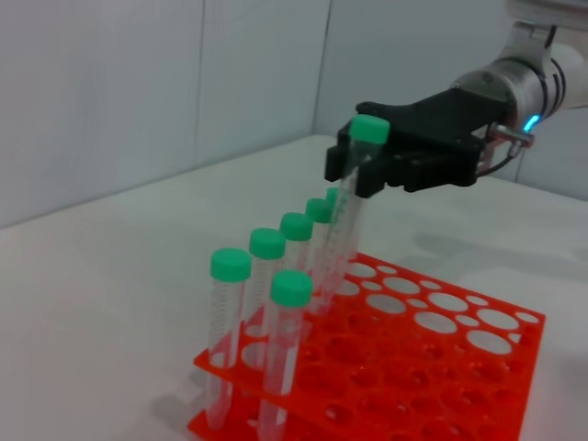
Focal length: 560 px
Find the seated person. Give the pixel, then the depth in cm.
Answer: I can't spot any seated person.
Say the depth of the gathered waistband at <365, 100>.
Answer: I can't find the gathered waistband in this picture.
